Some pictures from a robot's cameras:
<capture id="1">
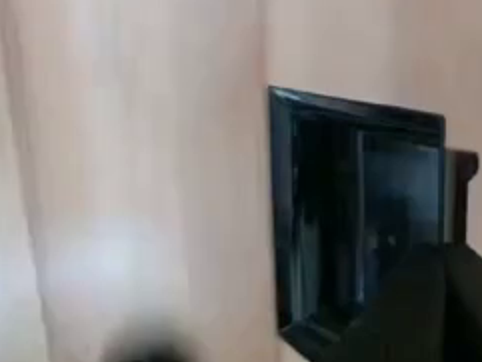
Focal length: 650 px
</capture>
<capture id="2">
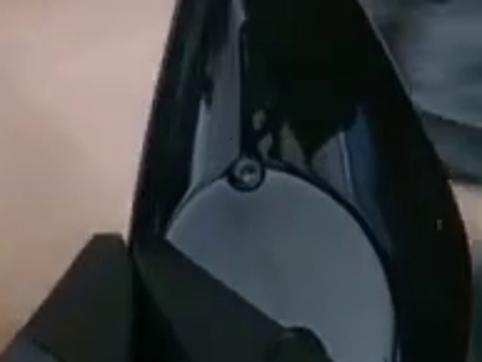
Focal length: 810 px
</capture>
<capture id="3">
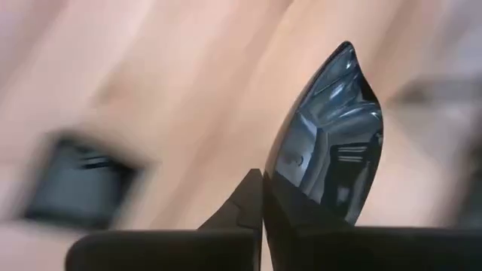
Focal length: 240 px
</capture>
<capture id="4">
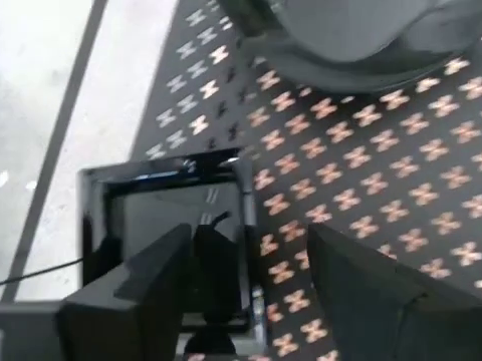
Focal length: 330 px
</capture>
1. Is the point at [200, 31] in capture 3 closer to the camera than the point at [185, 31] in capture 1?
yep
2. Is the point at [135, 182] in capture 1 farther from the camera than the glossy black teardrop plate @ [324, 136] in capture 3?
yep
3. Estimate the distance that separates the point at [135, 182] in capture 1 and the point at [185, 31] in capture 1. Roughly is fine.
72 mm
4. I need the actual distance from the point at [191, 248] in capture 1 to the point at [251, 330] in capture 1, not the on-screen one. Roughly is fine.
42 mm
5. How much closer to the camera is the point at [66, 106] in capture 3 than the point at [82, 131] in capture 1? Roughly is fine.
135 mm
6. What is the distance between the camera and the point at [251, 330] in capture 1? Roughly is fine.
272 mm
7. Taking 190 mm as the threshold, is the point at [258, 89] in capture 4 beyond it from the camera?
nope
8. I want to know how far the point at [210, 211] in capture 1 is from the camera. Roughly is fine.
266 mm
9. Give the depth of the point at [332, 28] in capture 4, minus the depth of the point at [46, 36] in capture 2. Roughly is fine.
-47 mm
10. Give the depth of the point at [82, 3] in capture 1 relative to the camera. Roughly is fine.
276 mm
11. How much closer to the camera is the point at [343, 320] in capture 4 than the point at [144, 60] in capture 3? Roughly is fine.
93 mm
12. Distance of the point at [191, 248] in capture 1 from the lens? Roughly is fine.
279 mm
